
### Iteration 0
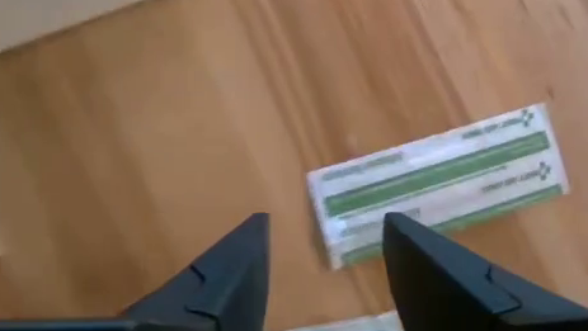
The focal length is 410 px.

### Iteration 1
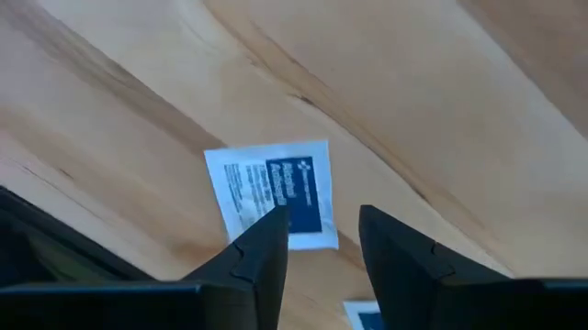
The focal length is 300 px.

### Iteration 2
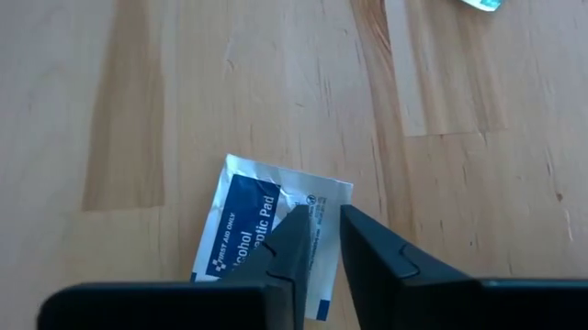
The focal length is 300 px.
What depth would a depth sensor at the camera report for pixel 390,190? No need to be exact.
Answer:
I'd estimate 103 mm.
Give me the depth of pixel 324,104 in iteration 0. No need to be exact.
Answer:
Pixel 324,104 in iteration 0 sits about 144 mm away.
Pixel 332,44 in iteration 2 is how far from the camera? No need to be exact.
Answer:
Roughly 109 mm from the viewpoint.
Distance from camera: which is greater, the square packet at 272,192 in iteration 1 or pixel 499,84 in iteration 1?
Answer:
Looks like the square packet at 272,192 in iteration 1.
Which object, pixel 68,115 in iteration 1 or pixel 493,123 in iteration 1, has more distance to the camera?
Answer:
Pixel 68,115 in iteration 1 is further away.
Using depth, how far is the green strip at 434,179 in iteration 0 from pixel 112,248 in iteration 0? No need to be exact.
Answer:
Approximately 112 mm.
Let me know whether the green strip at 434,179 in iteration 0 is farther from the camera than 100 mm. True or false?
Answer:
True
